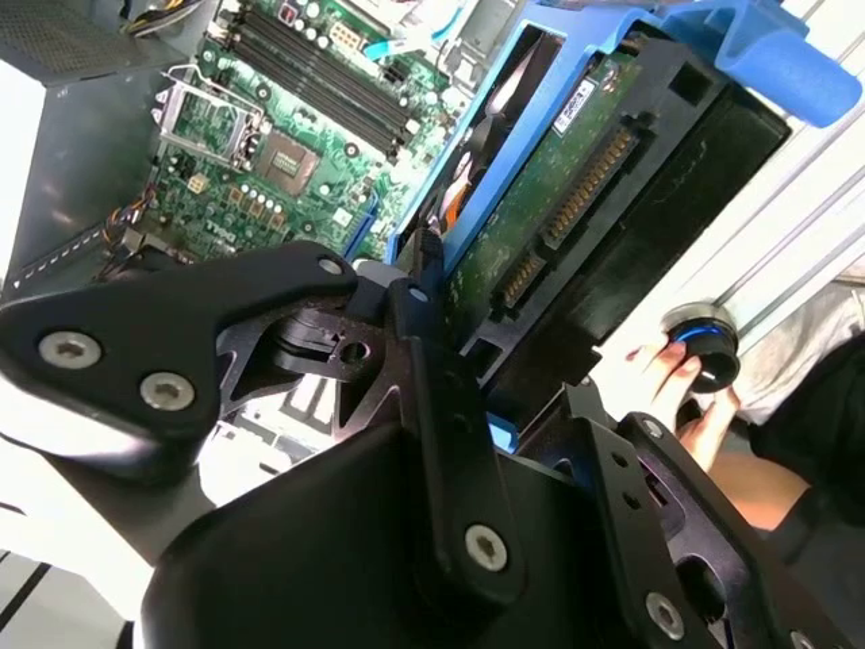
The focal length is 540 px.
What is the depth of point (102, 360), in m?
0.066
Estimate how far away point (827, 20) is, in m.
0.353
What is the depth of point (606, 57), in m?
0.112
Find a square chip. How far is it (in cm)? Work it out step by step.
Position in the image: (287, 162)
Opposite edges: (264, 150), (309, 178)
Apparent size = √((309 - 264)² + (178 - 150)²) = 53 px
Real size ≈ 3.9 cm
Distance from the camera = focal length · real size / apparent size = 540 · 3.9 / 53 = 39.7 cm
